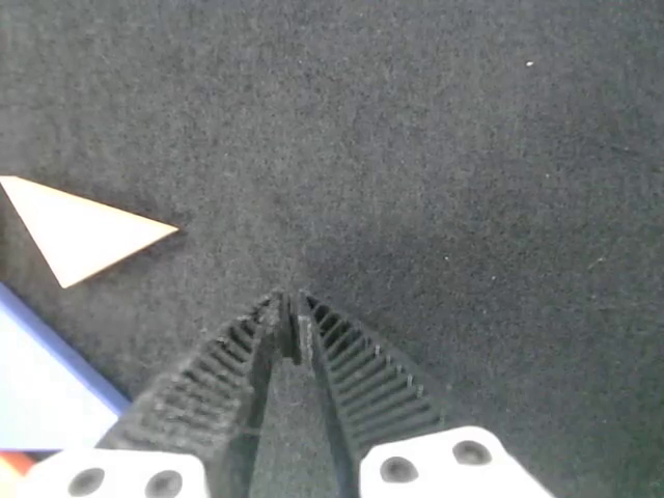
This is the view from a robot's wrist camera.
What's the depth to pixel (534,121)?
[a] 13.5 centimeters
[b] 8.4 centimeters
Answer:
[a]
Need depth of pixel (452,19) from the camera.
[a] 4.1 centimeters
[b] 7.5 centimeters
[c] 13.5 centimeters
[d] 2.3 centimeters
Answer:
[c]
Estimate the camera's range to pixel (565,119).
[a] 21.5 centimeters
[b] 13.5 centimeters
Answer:
[b]
Depth to pixel (24,319), please.
[a] 6.9 centimeters
[b] 26.2 centimeters
[c] 13.5 centimeters
Answer:
[c]
